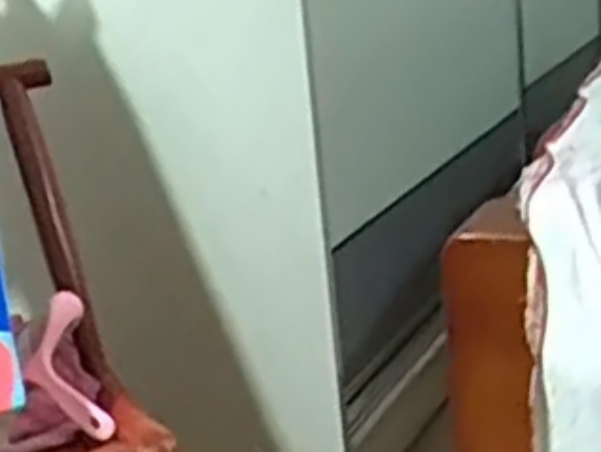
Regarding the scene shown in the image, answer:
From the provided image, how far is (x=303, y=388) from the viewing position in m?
1.38

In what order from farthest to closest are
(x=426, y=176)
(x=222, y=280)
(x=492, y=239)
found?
1. (x=426, y=176)
2. (x=222, y=280)
3. (x=492, y=239)

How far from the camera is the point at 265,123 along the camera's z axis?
50.01 inches

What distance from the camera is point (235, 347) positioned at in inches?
55.52

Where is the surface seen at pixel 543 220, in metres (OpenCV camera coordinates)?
(0.228, -0.005, 1.083)

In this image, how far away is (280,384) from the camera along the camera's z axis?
4.587 feet

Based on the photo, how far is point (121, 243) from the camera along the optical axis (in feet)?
4.73

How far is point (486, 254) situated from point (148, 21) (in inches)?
21.13

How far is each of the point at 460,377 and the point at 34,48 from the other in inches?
26.34

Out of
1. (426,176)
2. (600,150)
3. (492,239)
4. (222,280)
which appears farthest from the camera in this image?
(426,176)

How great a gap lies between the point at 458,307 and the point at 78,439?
0.40 metres

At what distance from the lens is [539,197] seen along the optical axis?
43.32 inches

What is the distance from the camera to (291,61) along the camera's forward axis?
4.027 feet

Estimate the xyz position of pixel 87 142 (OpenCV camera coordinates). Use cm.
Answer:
(-26.5, -10.4, 141.8)

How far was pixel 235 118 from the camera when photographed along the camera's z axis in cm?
129.0

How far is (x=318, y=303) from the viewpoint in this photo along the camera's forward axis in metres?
1.33

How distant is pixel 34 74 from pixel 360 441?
1.890 feet

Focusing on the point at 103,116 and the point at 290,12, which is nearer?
the point at 290,12

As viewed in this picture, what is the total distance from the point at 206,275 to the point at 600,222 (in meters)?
0.52

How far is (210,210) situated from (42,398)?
1.050 ft

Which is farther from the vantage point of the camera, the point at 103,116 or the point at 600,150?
the point at 103,116

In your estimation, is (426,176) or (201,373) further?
(426,176)

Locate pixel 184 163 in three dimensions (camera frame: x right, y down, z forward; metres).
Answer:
(-0.138, -0.074, 1.348)
